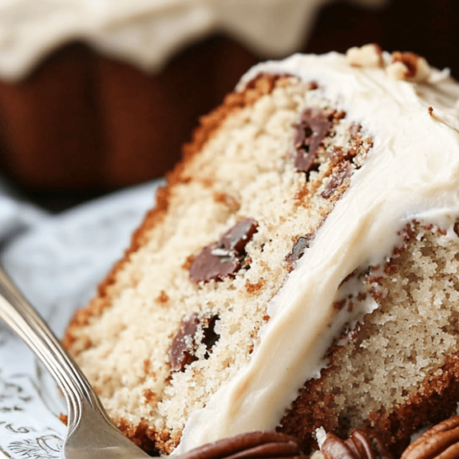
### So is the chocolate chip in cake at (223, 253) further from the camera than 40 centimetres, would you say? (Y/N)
N

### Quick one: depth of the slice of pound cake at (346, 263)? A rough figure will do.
26 centimetres

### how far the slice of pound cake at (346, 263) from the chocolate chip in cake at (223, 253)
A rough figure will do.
4 centimetres

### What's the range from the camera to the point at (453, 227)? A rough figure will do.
27 centimetres

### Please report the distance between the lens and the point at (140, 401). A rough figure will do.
29 centimetres

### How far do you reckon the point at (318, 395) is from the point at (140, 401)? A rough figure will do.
4 centimetres

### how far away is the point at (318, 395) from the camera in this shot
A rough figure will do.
27 centimetres

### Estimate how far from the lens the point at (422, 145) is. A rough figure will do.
27 centimetres

